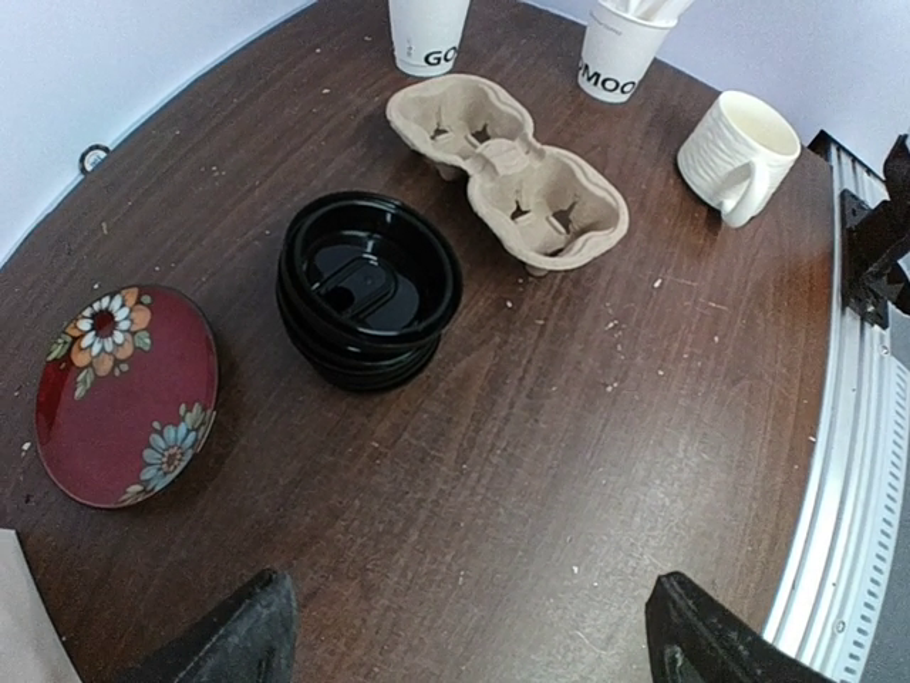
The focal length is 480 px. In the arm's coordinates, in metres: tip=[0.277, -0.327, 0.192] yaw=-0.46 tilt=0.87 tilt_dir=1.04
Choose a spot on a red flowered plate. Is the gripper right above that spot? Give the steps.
Red flowered plate: pixel (124, 411)
Where the gripper would land: (446, 582)
Gap right in the image ≈ -0.220 m
Gap up in the image ≈ 0.086 m
Image right, in the arm's axes = (cos(yaw), sin(yaw)) = (cos(-0.46), sin(-0.46)) = (0.896, -0.444)
Image up, in the arm's axes = (-sin(yaw), cos(yaw)) = (0.444, 0.896)
Move = gap right · image right + gap up · image up = -0.220 · (0.896, -0.444) + 0.086 · (0.444, 0.896) = (-0.159, 0.175) m
Target = tip + move = (0.277, -0.327) + (-0.159, 0.175) = (0.118, -0.152) m
Distance to move = √((-0.159)² + 0.175²) = 0.236 m
Lined up (within 0.02 m)? 0.236 ≥ 0.02, so no
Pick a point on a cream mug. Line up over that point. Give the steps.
Cream mug: pixel (744, 148)
Where the gripper would land: (446, 582)
Gap right in the image ≈ 0.238 m
Gap up in the image ≈ 0.310 m
Image right, in the arm's axes = (cos(yaw), sin(yaw)) = (cos(-0.46), sin(-0.46)) = (0.896, -0.444)
Image up, in the arm's axes = (-sin(yaw), cos(yaw)) = (0.444, 0.896)
Move = gap right · image right + gap up · image up = 0.238 · (0.896, -0.444) + 0.310 · (0.444, 0.896) = (0.351, 0.172) m
Target = tip + move = (0.277, -0.327) + (0.351, 0.172) = (0.628, -0.155) m
Distance to move = √(0.351² + 0.172²) = 0.391 m
Lined up to begin with (within 0.02 m)? 0.391 ≥ 0.02, so no
